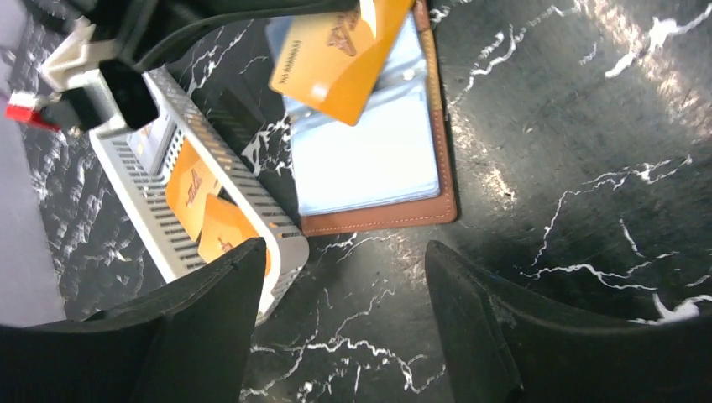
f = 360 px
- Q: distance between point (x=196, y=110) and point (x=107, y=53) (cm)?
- around 10.9 cm
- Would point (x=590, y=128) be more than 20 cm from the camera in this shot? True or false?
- false
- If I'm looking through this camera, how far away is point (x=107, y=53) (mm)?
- around 196 mm
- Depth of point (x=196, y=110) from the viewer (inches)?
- around 12.0 in
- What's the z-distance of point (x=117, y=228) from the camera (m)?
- around 0.409 m
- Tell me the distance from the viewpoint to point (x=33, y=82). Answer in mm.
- around 565 mm
